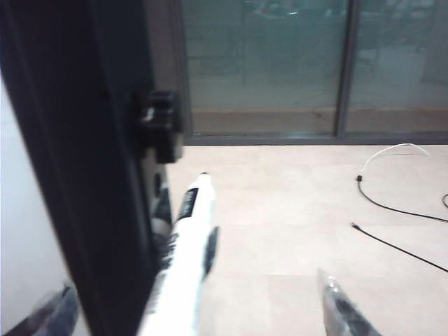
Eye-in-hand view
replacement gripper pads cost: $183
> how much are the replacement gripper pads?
The replacement gripper pads cost $183.
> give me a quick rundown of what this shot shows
A white marker-like pen stands close to the camera beside a dark upright post with a black knob, with loose cables on a pale floor and dark-framed glass panels behind.
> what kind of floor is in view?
Pale, light beige floor
> how far till the fingertips are even with the pen near 183,259
(in millimetres) Roughly is fine. Reply in plain English.
The forward offset of the pen near 183,259 from the gripper's fingertips along the approach axis is 16 mm.
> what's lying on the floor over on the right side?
Thin cables, black and white
